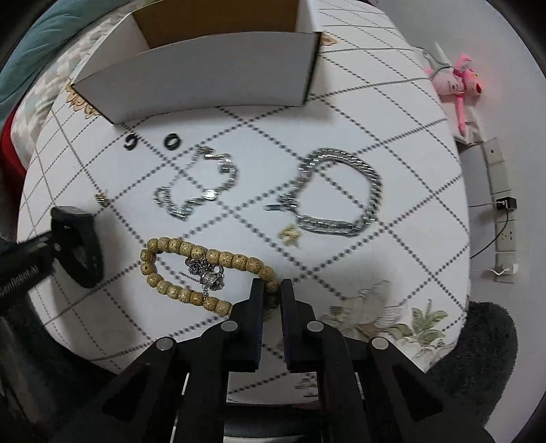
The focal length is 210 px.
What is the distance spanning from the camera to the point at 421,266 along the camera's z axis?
5.15 inches

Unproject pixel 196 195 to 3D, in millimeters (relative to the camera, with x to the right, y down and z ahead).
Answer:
(-51, -24, 134)

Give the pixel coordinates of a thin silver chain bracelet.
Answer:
(201,184)

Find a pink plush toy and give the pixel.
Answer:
(457, 78)

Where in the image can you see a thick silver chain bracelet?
(341, 191)

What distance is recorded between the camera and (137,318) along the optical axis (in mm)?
125

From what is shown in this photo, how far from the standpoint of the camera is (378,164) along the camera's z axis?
13.8 centimetres

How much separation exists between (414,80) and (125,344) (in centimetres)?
38.7

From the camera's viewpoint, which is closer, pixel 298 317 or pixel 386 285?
pixel 298 317

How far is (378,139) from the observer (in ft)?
0.461

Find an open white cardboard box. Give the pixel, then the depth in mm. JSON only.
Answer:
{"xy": [218, 65], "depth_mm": 98}

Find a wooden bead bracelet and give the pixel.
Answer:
(191, 252)

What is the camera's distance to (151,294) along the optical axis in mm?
127

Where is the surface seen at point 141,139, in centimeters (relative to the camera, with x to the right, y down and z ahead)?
(-10.8, -7.6, 13.8)

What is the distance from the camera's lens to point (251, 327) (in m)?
0.075

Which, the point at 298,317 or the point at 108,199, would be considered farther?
the point at 108,199

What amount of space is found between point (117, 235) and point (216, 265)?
0.282 ft

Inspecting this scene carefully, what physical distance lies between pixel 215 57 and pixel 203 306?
0.519ft

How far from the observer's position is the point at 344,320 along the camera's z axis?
127mm

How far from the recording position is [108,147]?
138 millimetres

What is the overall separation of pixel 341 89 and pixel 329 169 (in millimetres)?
83

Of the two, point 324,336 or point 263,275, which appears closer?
point 324,336

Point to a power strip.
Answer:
(502, 191)
